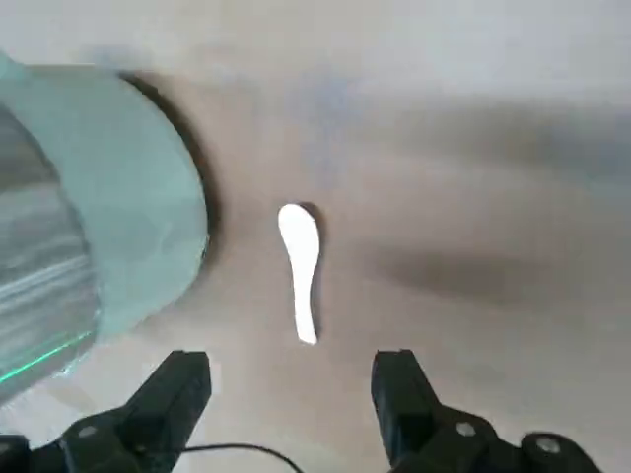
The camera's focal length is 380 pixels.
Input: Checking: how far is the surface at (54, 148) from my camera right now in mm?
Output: Estimated at 243 mm.
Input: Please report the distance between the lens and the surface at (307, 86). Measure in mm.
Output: Around 286 mm.
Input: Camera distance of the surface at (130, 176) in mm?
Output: Maybe 281 mm.
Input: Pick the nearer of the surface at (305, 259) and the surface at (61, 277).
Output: The surface at (61, 277) is nearer.
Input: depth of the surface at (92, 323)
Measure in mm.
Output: Somewhere near 273 mm.
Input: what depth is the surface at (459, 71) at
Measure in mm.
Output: About 241 mm from the camera.
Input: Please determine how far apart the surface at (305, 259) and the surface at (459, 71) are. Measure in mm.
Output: It comes to 187 mm.
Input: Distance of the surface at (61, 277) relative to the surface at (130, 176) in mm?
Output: Approximately 86 mm.
